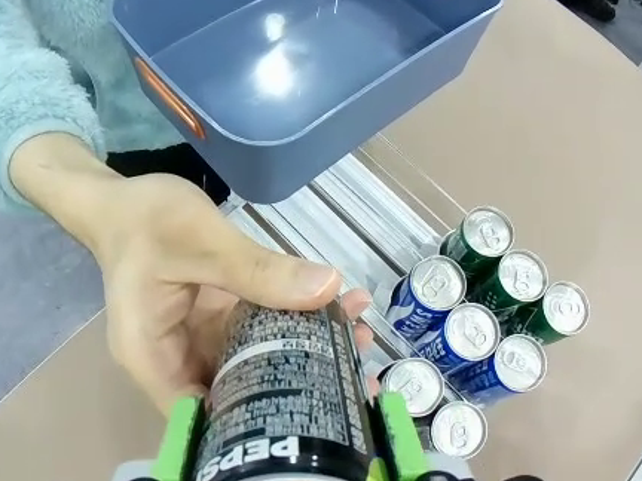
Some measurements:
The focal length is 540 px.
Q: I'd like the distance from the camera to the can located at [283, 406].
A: about 117 mm
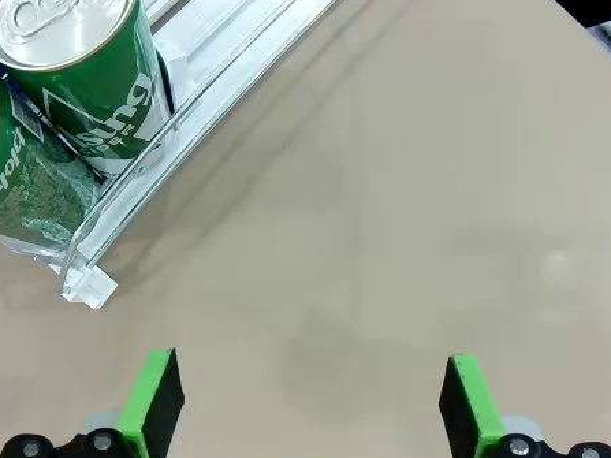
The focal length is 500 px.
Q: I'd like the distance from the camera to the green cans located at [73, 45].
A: about 126 mm
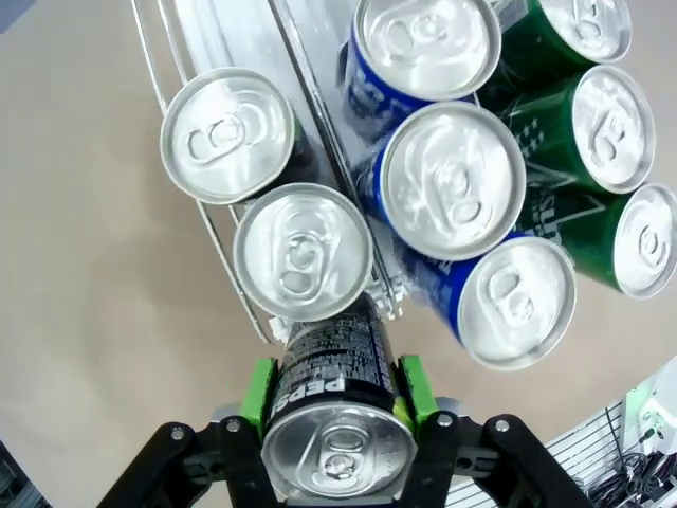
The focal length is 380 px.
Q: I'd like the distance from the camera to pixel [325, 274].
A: about 140 mm
